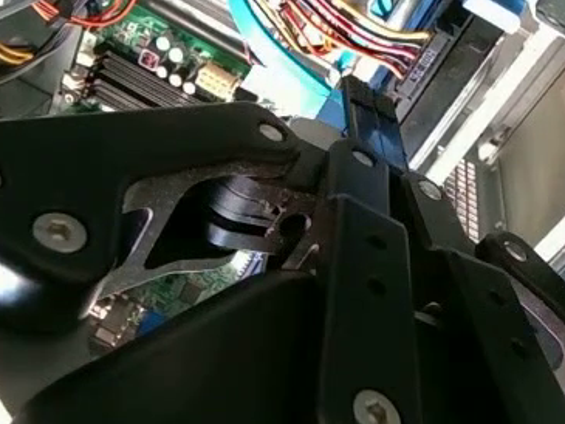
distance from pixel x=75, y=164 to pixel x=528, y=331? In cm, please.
about 7.0 cm
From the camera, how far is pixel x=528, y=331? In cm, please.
about 9.2 cm
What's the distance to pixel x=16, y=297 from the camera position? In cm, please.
about 7.2 cm
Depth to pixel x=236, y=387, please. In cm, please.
about 7.1 cm
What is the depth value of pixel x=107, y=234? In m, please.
about 0.079 m
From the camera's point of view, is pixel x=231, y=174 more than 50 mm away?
yes
